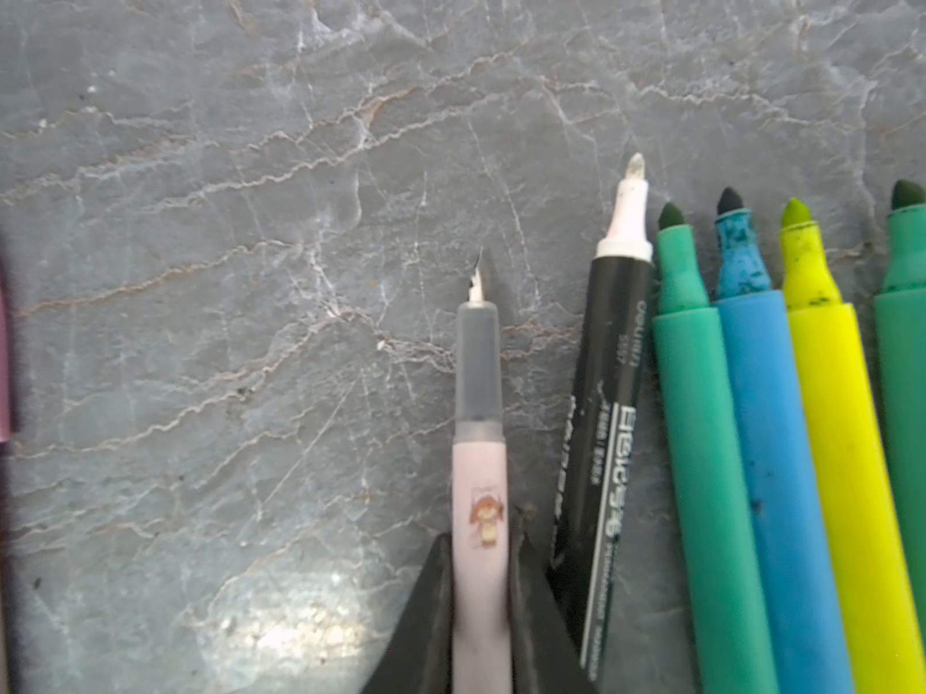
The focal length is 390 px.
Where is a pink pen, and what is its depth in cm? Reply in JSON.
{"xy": [479, 478], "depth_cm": 8.4}
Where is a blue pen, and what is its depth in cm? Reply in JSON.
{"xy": [787, 524], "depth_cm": 8.5}
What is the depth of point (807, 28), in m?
0.108
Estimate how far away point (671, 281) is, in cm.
9.3
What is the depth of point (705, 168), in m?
0.106
